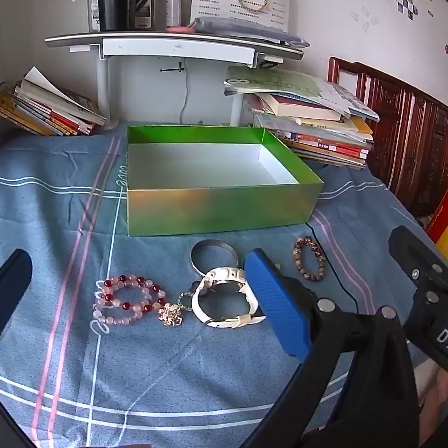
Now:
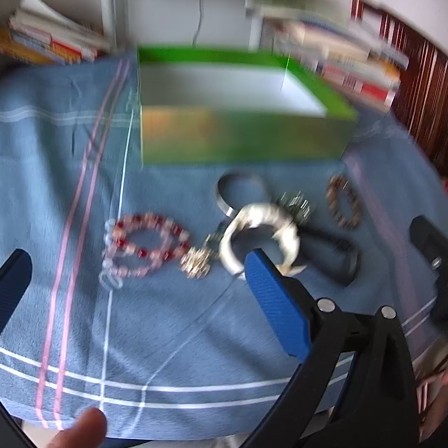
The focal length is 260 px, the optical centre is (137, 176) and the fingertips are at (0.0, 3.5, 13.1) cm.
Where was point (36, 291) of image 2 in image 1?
[36, 333]
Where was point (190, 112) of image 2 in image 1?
[172, 189]
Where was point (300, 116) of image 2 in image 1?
[270, 186]
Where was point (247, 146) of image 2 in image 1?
[221, 215]
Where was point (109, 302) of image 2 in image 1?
[98, 345]
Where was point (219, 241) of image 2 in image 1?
[192, 296]
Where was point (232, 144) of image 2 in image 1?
[207, 214]
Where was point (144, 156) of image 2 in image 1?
[130, 227]
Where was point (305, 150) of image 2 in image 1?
[274, 215]
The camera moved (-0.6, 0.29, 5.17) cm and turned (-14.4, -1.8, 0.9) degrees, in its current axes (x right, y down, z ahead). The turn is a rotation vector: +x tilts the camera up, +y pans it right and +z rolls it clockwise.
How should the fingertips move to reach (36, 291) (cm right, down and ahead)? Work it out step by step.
Same point in image 1: (36, 333)
Lens distortion: too large to triangulate
Depth: about 18.7 cm
Right of the camera: about -8.3 cm
Down from the camera: about 9.4 cm
From the fingertips = (right, down, depth) - fingertips = (-8.3, 9.4, 18.7) - (0.0, 3.5, 13.1) = (-8.3, 5.9, 5.6) cm
Would closing now pinch that exact spot? no
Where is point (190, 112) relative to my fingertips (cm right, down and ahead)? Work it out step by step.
Same point in image 1: (172, 189)
Lens distortion: too large to triangulate
Depth: about 23.2 cm
Right of the camera: about 4.9 cm
Down from the camera: about -6.0 cm
From the fingertips = (right, down, depth) - fingertips = (4.9, -6.0, 23.2) - (0.0, 3.5, 13.1) = (4.9, -9.5, 10.1) cm
Would closing now pinch that exact spot? no
